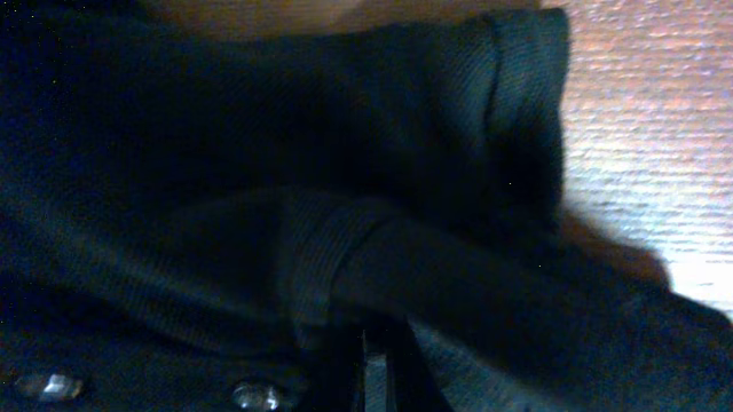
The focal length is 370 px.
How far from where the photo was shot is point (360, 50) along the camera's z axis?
88 mm

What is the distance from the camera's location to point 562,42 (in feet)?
0.26

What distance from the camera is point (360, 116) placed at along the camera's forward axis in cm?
9.1

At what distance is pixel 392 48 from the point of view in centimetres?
8.6

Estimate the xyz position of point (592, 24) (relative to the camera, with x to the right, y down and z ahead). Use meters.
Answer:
(0.050, -0.039, 0.080)

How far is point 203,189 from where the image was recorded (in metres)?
0.10

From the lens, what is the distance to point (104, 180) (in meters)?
0.10

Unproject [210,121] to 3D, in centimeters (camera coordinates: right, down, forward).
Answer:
(-4.0, -2.2, 9.8)

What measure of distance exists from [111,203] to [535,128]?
0.370 ft

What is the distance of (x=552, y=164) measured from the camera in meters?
0.09

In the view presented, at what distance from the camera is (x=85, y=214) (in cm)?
10.0

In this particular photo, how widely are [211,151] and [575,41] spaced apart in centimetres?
9.3

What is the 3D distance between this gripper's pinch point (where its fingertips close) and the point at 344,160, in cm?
4.6

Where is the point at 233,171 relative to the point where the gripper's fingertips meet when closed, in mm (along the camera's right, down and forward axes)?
(-35, -44, 6)

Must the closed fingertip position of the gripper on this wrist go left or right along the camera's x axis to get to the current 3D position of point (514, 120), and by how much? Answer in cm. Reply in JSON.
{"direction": "right", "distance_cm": 3.6}

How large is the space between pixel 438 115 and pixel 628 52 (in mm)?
43

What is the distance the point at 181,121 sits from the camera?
3.89 inches

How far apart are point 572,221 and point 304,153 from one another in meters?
0.07

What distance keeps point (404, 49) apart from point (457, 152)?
0.03m

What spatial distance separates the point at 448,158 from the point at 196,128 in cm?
6.6

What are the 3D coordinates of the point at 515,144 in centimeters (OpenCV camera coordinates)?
(3.7, -1.5, 9.0)
